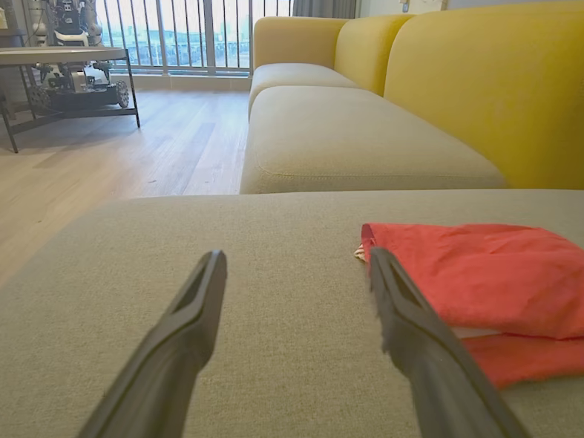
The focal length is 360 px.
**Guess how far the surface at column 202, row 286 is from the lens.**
About 0.09m

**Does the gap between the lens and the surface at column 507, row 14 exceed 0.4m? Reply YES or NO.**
YES

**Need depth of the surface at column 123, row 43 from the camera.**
About 3.62m

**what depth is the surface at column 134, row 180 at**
About 1.51m

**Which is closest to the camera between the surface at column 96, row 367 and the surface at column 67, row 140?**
The surface at column 96, row 367

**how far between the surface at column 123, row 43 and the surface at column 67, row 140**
About 2.14m

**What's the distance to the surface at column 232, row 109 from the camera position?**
About 2.90m

